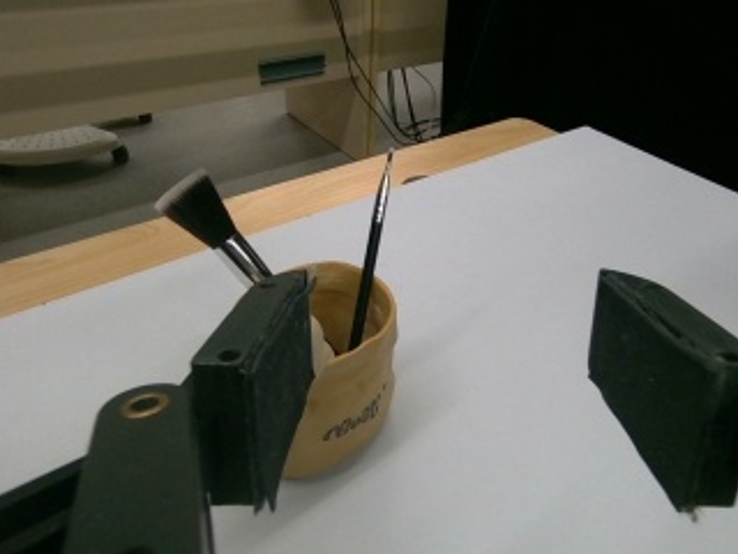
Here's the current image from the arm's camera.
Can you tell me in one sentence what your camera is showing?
Between my two dark gripper fingers I see a tan cup with dark writing on it, holding a thick brush and a slim one, on a white-covered table with office furniture and cables behind.

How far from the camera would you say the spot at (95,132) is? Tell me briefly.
The scene depth at the spot at (95,132) is 1695 mm.

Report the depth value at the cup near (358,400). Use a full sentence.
In camera coordinates, the cup near (358,400) has a depth of 232 mm.

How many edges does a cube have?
Twelve edges

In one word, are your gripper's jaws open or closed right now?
Open

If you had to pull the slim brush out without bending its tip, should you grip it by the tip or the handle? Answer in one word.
Handle

